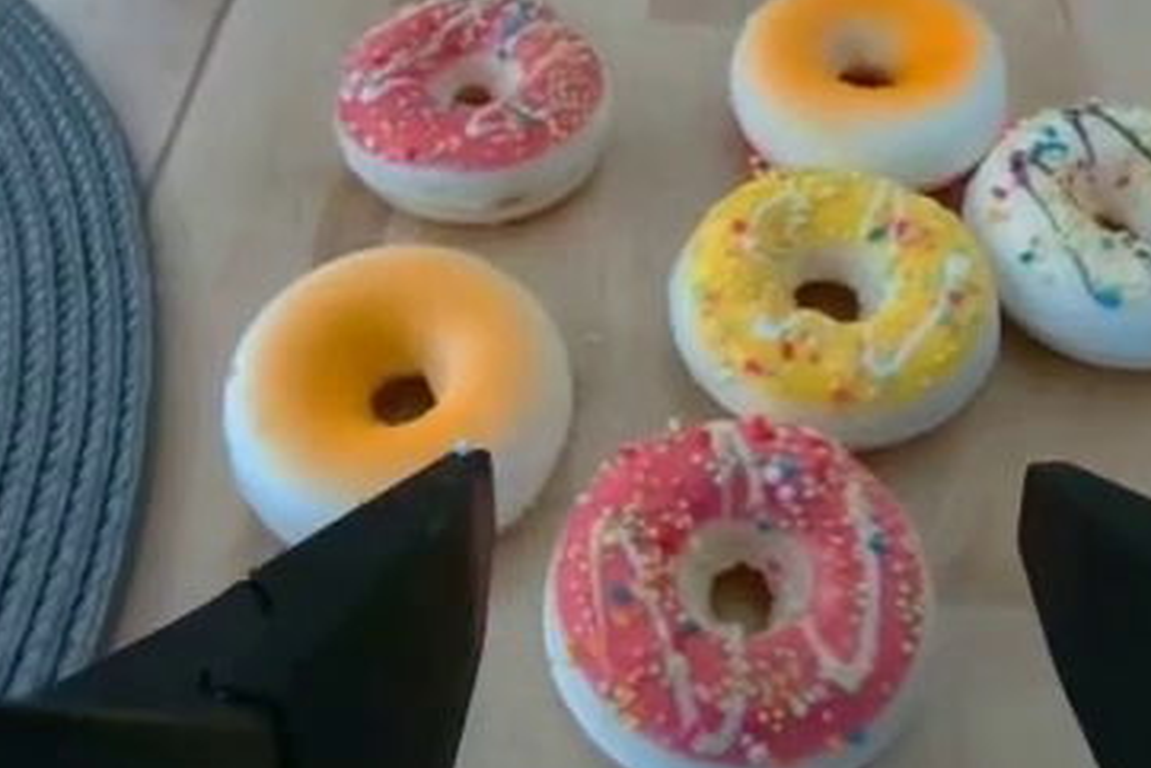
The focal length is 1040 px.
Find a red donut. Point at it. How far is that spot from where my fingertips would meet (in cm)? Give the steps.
Where the fingertips would meet: at (775, 502), depth ≈ 11.0 cm
Red donut: at (738, 715), depth ≈ 11.8 cm
Forward = object depth − fingertip depth = 11.8 − 11.0 = 0.8 cm
Right of the fingertips ≈ -0.3 cm
Down from the fingertips ≈ 2.6 cm
Total distance = √(forward² + right² + down²) = √(0.8² + (-0.3)² + 2.6²) = 2.7 cm
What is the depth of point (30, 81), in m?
0.20
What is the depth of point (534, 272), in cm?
17.5
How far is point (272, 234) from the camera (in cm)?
17.9
